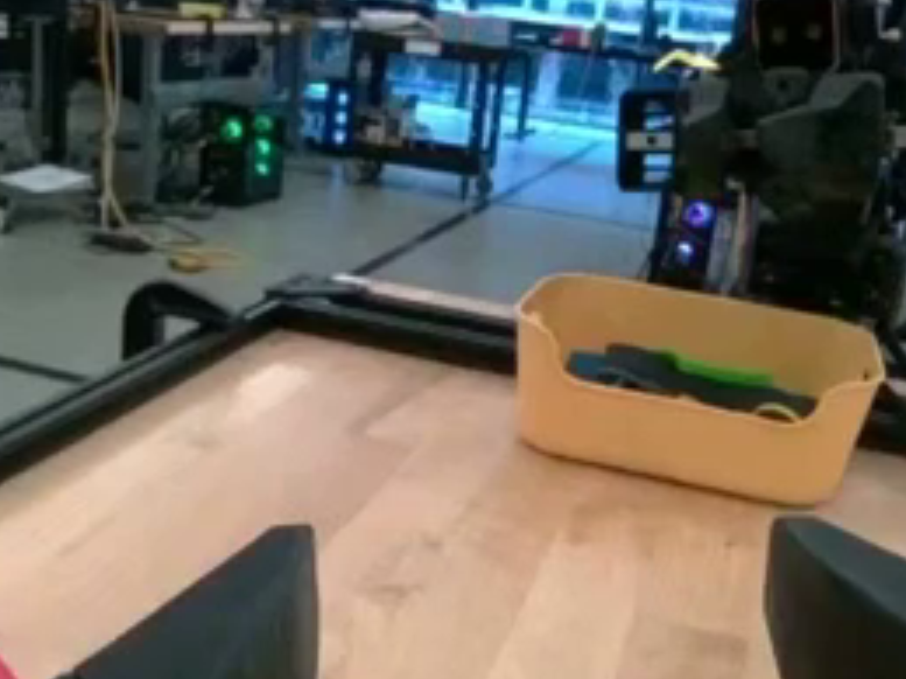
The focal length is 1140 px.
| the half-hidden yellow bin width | 18 cm |
